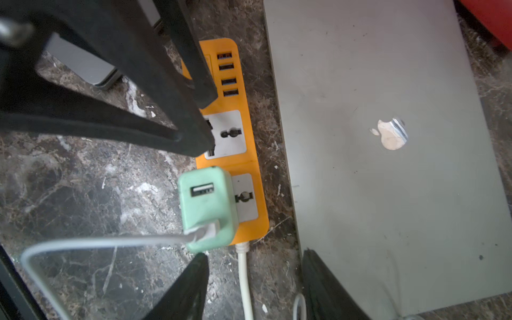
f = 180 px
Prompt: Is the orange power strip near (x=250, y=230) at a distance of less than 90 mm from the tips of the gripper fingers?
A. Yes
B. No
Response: A. Yes

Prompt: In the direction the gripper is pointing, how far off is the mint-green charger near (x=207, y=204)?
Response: 12 mm

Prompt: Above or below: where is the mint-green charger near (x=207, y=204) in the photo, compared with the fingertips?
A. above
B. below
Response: A. above

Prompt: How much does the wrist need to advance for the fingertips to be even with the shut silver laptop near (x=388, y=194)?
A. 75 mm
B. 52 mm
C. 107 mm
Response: A. 75 mm

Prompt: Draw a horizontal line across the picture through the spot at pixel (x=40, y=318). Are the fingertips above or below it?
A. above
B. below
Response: A. above

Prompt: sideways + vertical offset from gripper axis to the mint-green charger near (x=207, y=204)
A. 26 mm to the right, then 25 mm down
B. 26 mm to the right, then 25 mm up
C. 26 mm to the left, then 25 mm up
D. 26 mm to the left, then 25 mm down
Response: C. 26 mm to the left, then 25 mm up

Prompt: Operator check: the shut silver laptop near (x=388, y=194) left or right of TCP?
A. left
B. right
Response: B. right

